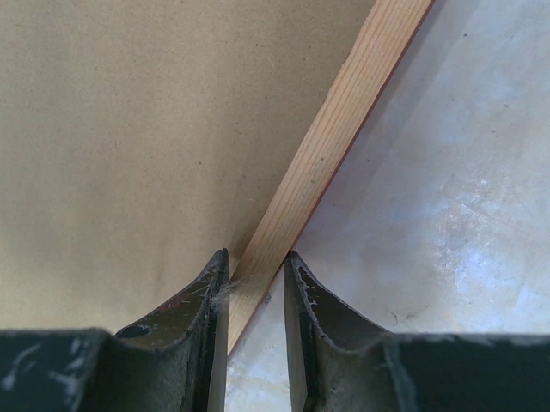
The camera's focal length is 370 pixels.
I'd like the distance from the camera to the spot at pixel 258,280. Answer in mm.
150

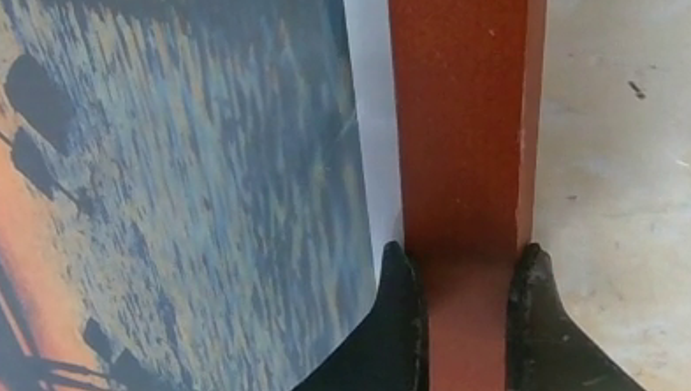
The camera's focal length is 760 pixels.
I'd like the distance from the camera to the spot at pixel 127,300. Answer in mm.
195

